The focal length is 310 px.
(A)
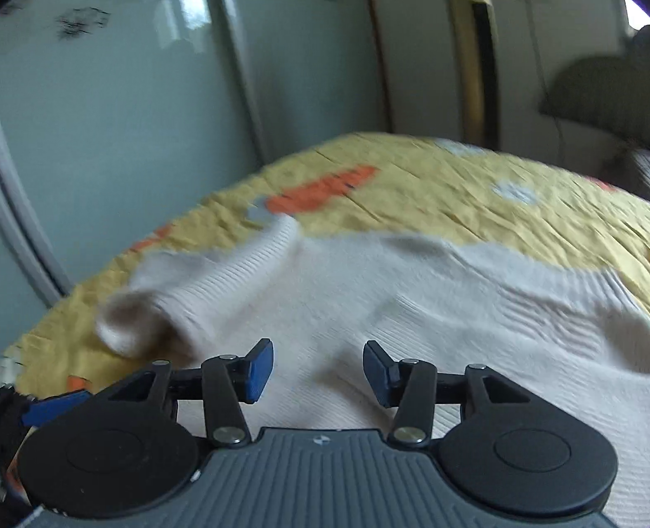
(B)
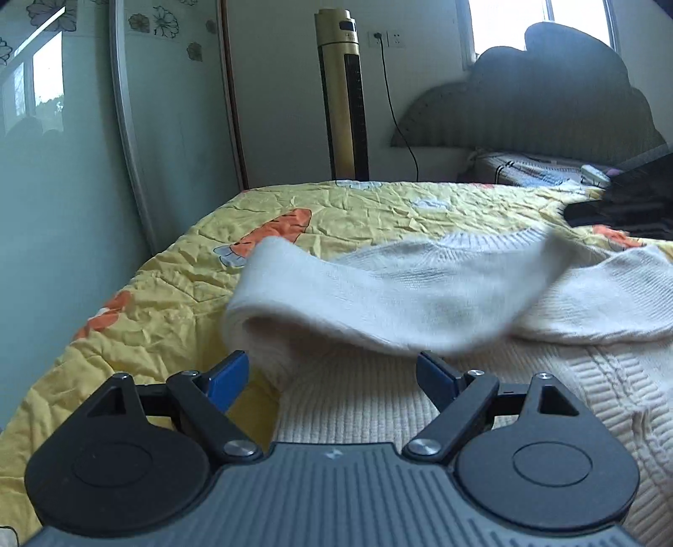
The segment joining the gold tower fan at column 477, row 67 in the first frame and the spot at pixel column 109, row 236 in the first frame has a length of 1089 mm.
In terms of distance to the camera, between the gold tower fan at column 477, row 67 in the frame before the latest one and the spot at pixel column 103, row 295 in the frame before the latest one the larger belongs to the gold tower fan at column 477, row 67 in the frame before the latest one.
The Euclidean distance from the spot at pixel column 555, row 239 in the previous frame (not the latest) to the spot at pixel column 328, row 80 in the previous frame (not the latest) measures 1048 mm.
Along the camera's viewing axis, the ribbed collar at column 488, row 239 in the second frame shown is 375 mm out.
